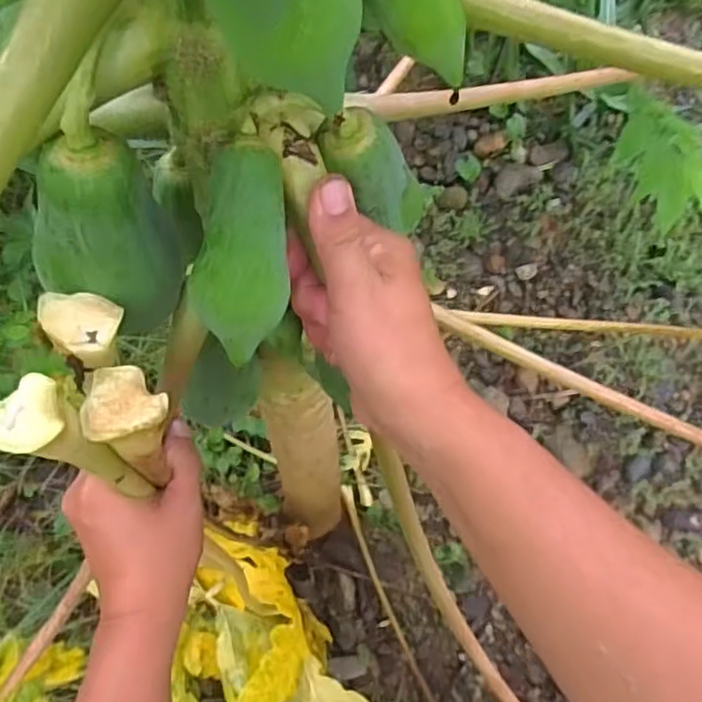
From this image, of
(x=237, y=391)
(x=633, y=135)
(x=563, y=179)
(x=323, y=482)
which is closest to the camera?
(x=237, y=391)

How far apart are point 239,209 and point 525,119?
1.496 meters

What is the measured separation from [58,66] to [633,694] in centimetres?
28.9

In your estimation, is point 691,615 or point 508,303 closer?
point 691,615

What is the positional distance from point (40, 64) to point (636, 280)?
1420 millimetres

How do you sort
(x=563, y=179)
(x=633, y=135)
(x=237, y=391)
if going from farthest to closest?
(x=563, y=179), (x=633, y=135), (x=237, y=391)

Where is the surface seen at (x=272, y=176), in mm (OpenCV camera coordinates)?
(-32, -72, 275)

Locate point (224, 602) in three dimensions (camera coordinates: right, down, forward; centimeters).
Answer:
(-18.1, 35.7, 92.8)

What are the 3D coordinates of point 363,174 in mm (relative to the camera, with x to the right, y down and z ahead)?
(5, -80, 306)

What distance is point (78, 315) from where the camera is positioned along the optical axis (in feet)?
0.928

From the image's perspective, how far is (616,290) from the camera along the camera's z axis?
1.423 meters

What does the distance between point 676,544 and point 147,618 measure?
1144 millimetres

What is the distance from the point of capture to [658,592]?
0.267 metres

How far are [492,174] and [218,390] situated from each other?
1.236 meters

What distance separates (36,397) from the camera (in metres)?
0.247

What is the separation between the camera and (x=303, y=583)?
3.940 ft

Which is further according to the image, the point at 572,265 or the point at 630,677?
the point at 572,265

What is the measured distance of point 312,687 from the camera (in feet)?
2.869

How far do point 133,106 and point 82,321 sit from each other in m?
0.117

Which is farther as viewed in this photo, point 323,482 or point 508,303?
point 508,303

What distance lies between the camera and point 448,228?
150.7 cm

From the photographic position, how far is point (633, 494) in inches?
50.16

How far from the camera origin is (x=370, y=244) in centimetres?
31.2
